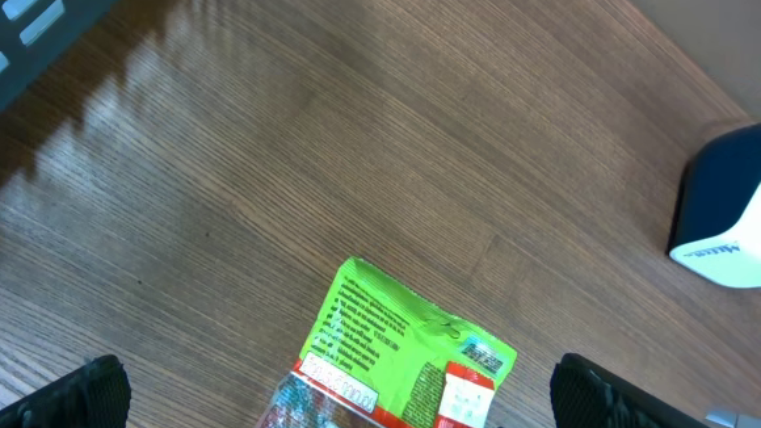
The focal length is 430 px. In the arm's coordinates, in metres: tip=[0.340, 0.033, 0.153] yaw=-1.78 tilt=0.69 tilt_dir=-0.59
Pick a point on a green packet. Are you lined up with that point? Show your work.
Green packet: at (386, 339)
Going straight down, the gripper lands at: (256, 332)
Error right in the picture ≈ 0.073 m
Error up in the picture ≈ -0.004 m
Picture right, in the arm's axes = (cos(yaw), sin(yaw)) = (cos(-1.78), sin(-1.78)) = (-0.208, -0.978)
Picture up, in the arm's axes = (-sin(yaw), cos(yaw)) = (0.978, -0.208)
Move = error right × picture right + error up × picture up = 0.073 × (-0.208, -0.978) + (-0.004) × (0.978, -0.208) = (-0.019, -0.071) m
Goal = tip + move = (0.340, 0.033) + (-0.019, -0.071) = (0.321, -0.038) m
Length of the move = √((-0.019)² + (-0.071)²) = 0.073 m
Lined up (within 0.02 m)? 0.073 ≥ 0.02, so no
